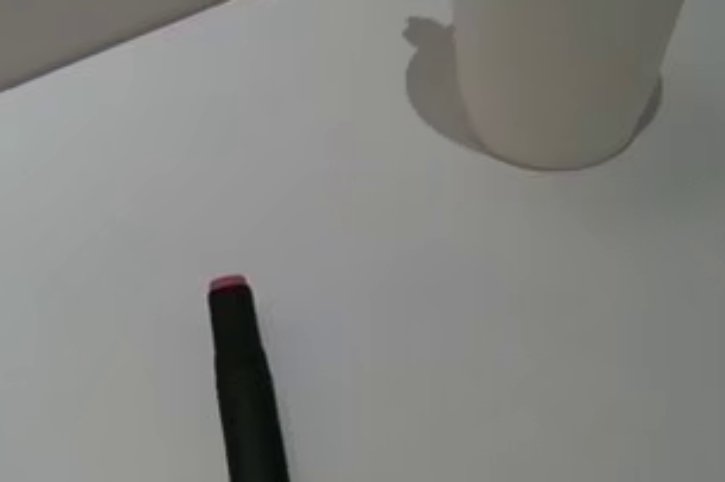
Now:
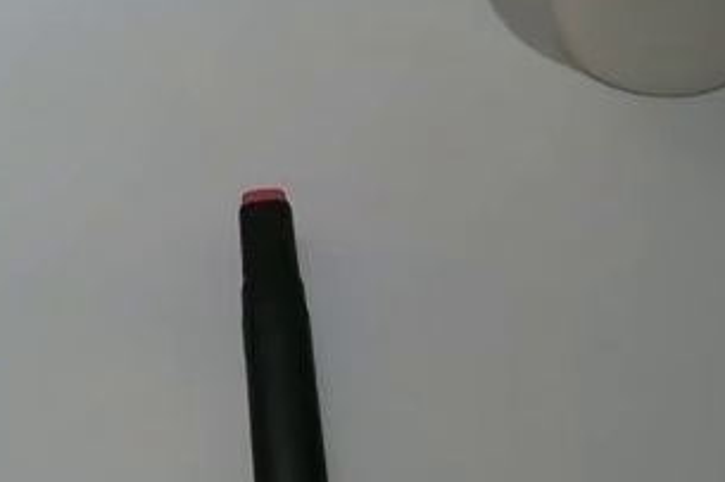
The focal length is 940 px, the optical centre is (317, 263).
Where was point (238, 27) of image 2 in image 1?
[193, 143]
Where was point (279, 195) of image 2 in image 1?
[240, 281]
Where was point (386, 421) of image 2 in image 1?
[344, 463]
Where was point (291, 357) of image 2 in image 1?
[257, 412]
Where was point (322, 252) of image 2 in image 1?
[279, 327]
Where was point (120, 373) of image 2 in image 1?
[112, 444]
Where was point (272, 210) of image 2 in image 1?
[235, 293]
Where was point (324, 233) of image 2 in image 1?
[280, 311]
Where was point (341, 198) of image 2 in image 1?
[292, 280]
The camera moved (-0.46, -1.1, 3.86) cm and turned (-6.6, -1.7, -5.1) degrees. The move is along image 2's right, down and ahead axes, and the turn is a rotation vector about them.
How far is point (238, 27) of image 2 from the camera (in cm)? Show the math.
In image 1: (193, 143)
Lens distortion: small
Without the rotation = (193, 143) rotated by (6.6, 1.7, 5.1) degrees = (235, 22)
Disparity in y = 22 − 27 = -5 px, too small to triangulate
Depth ≈ 28.6 cm
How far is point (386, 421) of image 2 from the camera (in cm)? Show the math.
In image 1: (344, 463)
Lens distortion: small
Without the rotation = (344, 463) rotated by (6.6, 1.7, 5.1) degrees = (358, 355)
Disparity in y = 355 − 421 = -66 px
Pixels from centre = 355 − 263 = 92 px
Depth = (focal length × move down − pixels from centre × move ahead) ÷ disparity = (940 × (-1.1) − 92 × 3.86) ÷ (-66) = (-1034 − 355.12) ÷ (-66) = -1389.12 ÷ (-66) = 21.0 cm
